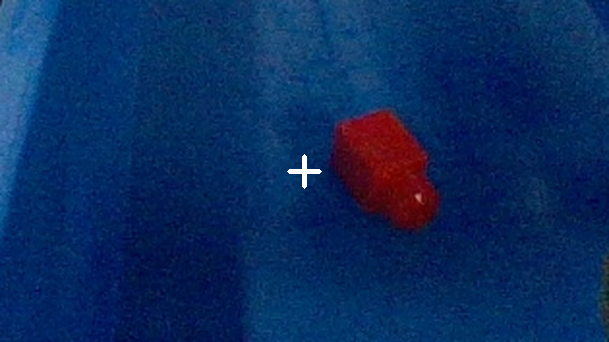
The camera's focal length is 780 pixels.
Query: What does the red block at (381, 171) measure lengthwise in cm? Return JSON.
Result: {"result_cm": 6.2}
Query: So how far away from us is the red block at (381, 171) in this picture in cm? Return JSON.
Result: {"result_cm": 36.7}
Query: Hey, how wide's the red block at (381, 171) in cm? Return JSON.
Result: {"result_cm": 4.3}
